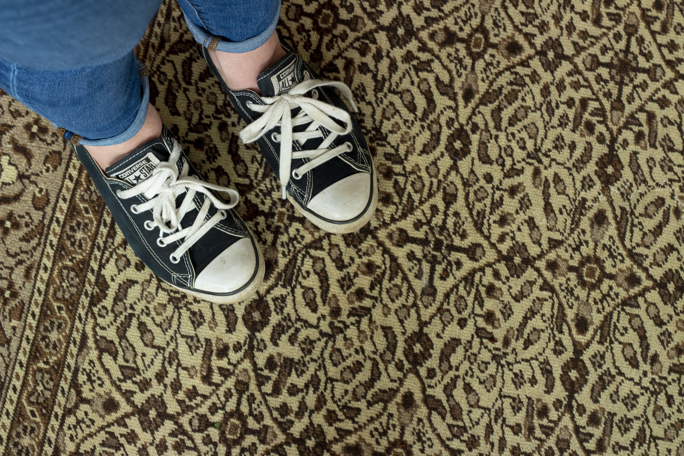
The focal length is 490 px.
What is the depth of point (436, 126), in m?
0.598
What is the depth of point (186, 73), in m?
0.601
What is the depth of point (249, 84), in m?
0.528
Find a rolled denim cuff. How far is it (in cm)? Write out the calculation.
Pixel: (125, 132)
Edge pixels: (74, 144), (149, 102)
Apparent size = √((149 − 74)² + (144 − 102)²) = 86 px
Physical size ≈ 7.9 cm
Depth = focal length × physical size ÷ apparent size = 490 × 7.9 ÷ 86 = 45.0 cm
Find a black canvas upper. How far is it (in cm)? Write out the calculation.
Pixel: (149, 237)
Edge pixels: (82, 145), (237, 290)
Apparent size = √((237 − 82)² + (290 − 145)²) = 212 px
Physical size ≈ 22.7 cm
Depth = focal length × physical size ÷ apparent size = 490 × 22.7 ÷ 212 = 52.5 cm
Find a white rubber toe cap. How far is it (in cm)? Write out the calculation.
Pixel: (343, 198)
Edge pixels: (315, 212), (370, 184)
Apparent size = √((370 − 315)² + (212 − 184)²) = 62 px
Physical size ≈ 6.7 cm
Depth = focal length × physical size ÷ apparent size = 490 × 6.7 ÷ 62 = 53.0 cm
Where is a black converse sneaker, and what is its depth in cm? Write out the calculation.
Pixel: (309, 142)
Edge pixels: (205, 48), (362, 226)
Apparent size = √((362 − 205)² + (226 − 48)²) = 237 px
Physical size ≈ 25.9 cm
Depth = focal length × physical size ÷ apparent size = 490 × 25.9 ÷ 237 = 53.5 cm
